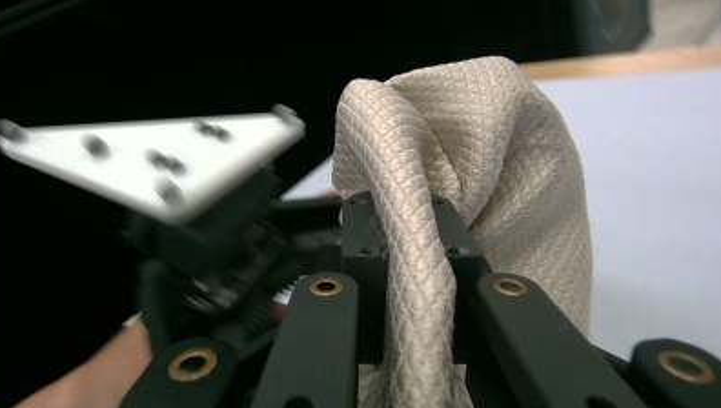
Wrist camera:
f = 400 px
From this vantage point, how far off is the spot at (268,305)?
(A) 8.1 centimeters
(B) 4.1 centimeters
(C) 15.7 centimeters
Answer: (C)
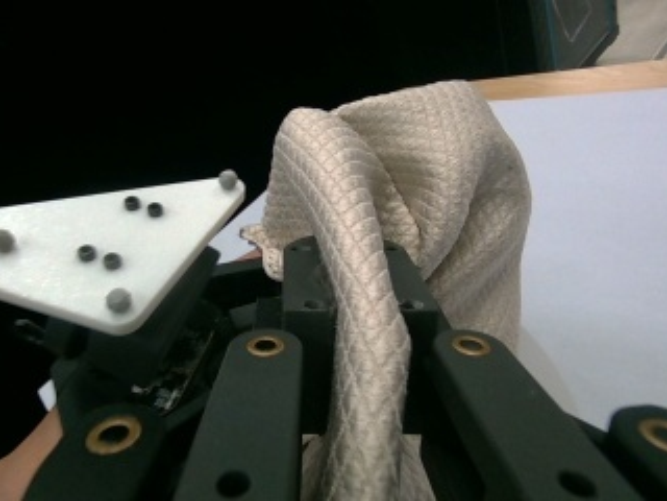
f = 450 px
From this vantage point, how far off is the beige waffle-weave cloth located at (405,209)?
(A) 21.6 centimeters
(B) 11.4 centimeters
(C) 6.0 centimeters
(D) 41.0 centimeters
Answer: (B)
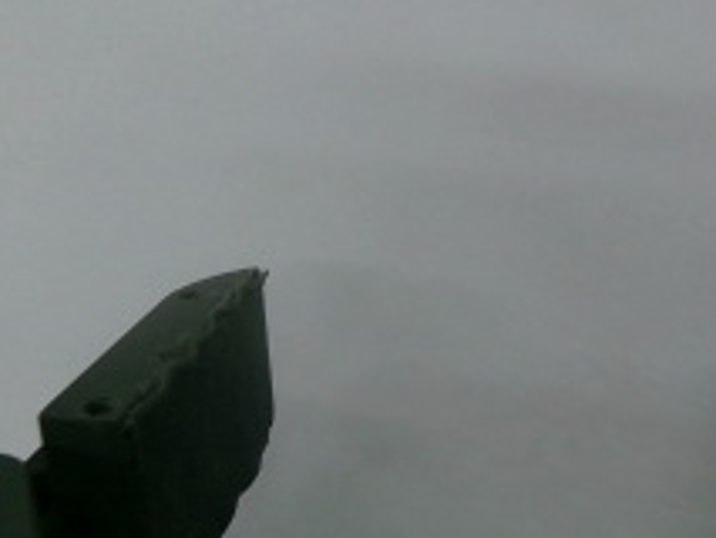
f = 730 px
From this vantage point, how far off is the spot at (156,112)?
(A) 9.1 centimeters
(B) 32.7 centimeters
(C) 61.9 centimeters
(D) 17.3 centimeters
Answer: (D)
